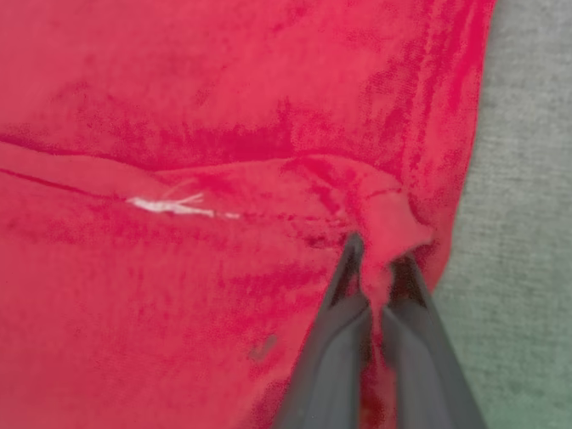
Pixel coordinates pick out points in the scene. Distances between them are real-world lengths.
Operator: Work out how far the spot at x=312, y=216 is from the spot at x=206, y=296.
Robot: 0.033 m.
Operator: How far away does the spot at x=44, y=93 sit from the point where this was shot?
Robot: 0.132 m.
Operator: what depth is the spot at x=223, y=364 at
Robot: 0.104 m.
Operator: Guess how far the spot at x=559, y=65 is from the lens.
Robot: 0.100 m.
